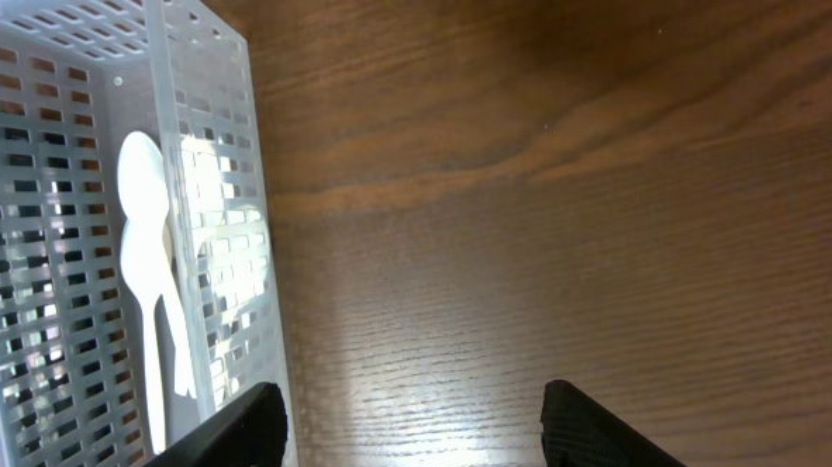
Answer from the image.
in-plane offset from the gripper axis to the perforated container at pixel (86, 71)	left: 20.1 centimetres, up: 5.7 centimetres
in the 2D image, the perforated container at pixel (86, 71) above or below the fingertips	above
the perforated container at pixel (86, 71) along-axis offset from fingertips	23.1 centimetres
